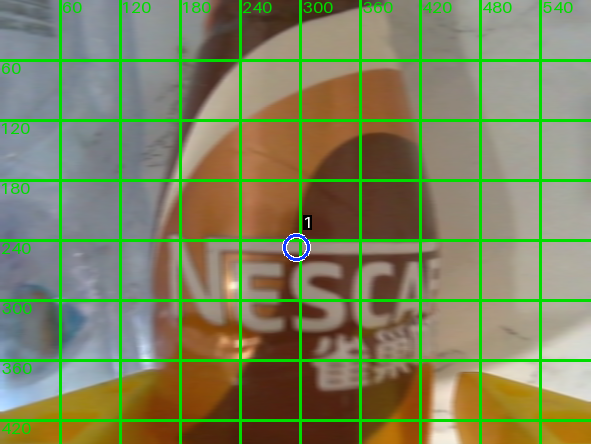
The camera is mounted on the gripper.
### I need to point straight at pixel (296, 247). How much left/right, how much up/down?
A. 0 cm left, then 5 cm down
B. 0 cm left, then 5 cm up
B

